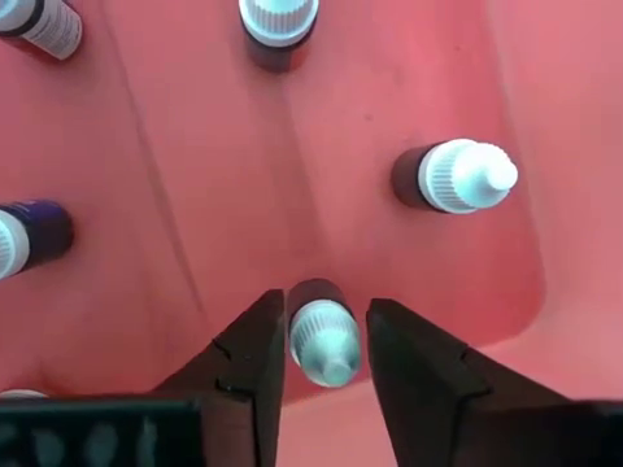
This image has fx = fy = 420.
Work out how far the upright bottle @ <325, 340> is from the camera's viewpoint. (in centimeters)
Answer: 8.8 centimeters or so.
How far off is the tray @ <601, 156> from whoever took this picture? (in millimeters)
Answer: The tray @ <601, 156> sits about 138 millimeters away.
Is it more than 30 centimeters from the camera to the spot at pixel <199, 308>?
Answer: no
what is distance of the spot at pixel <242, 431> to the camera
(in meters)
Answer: It's about 0.045 meters away.
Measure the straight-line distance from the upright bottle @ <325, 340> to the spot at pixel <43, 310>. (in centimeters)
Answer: Looks like 9.6 centimeters.
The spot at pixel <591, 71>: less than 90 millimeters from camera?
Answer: no
